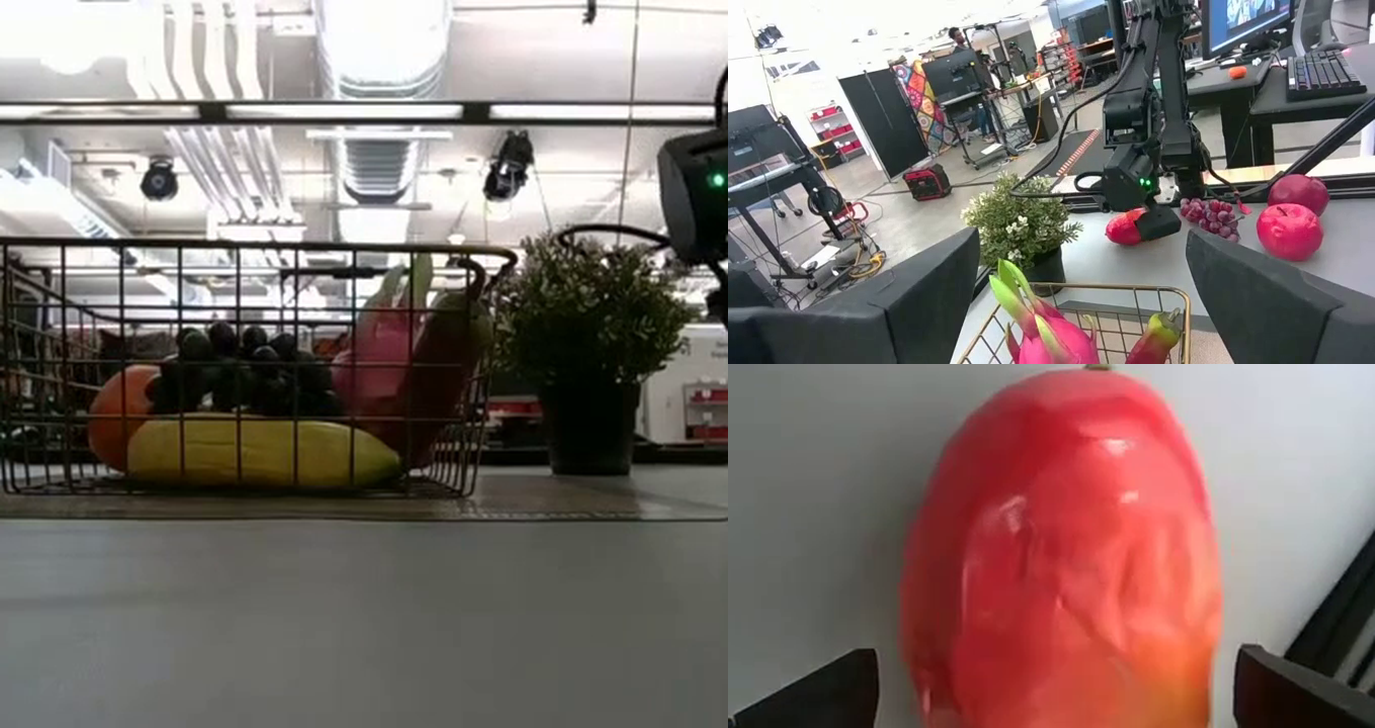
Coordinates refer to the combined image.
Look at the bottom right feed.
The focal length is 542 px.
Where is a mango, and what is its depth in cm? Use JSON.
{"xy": [1059, 606], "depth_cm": 8.3}
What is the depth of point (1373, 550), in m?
0.17
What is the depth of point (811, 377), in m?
0.11
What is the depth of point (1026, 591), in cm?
8.3
